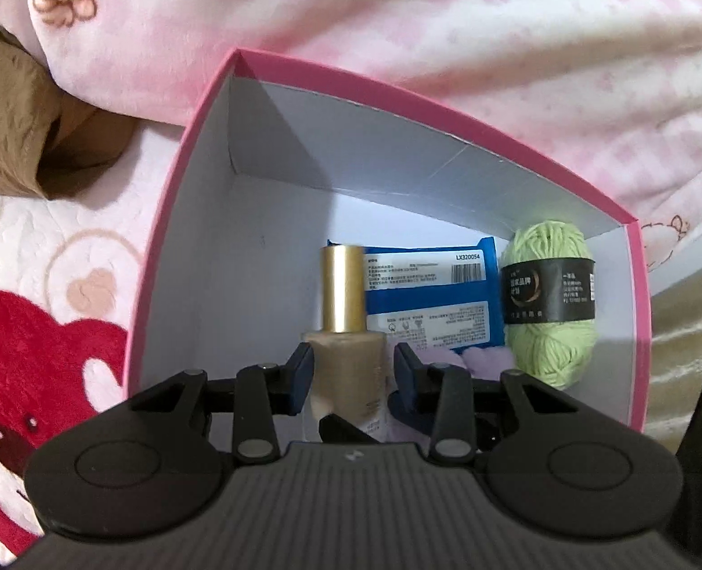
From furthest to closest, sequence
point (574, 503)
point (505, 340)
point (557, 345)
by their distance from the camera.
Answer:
point (505, 340)
point (557, 345)
point (574, 503)

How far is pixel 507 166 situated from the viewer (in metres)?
0.161

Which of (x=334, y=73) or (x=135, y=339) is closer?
(x=135, y=339)

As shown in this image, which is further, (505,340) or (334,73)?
(505,340)

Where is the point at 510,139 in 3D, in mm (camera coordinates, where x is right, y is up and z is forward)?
(79, 71, 142)

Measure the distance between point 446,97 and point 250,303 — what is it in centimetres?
15.9

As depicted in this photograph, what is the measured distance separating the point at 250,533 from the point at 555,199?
22.4 centimetres

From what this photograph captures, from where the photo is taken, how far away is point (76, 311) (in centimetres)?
15.1

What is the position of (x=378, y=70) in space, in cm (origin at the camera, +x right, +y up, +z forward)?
(1.3, 10.1, 13.5)

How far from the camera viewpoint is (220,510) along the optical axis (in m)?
0.042

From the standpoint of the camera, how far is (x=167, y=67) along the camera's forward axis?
0.373 feet

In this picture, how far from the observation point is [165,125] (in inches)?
7.56

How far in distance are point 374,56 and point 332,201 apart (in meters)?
0.105

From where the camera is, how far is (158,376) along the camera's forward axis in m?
0.102

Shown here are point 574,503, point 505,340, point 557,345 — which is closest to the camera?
point 574,503

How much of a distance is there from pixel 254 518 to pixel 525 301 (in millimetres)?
212

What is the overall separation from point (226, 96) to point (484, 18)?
12.3cm

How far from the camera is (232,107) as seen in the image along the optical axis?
134 mm

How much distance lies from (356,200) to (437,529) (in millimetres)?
208

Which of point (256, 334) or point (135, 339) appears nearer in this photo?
point (135, 339)

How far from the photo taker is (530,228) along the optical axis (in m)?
0.214

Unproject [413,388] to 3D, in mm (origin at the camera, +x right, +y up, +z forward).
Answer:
(21, -35, 109)

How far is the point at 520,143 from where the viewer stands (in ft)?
0.469
